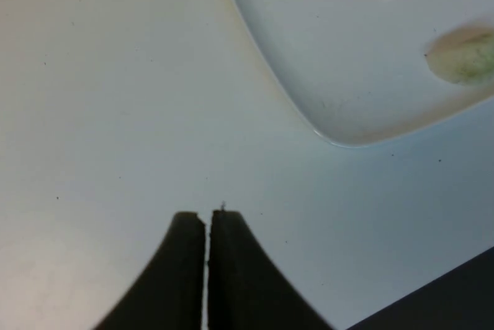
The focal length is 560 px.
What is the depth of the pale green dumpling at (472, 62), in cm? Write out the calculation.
Actual size ≈ 3.3 cm
Edges: (465, 40), (480, 83)
Size in pixels = √((480 - 465)² + (83 - 40)²) = 46 px
Depth = focal length × actual size / size in pixels = 560 × 3.3 / 46 = 40.2 cm
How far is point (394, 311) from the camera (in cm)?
37.4
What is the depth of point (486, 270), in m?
0.394
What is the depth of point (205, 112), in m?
0.393
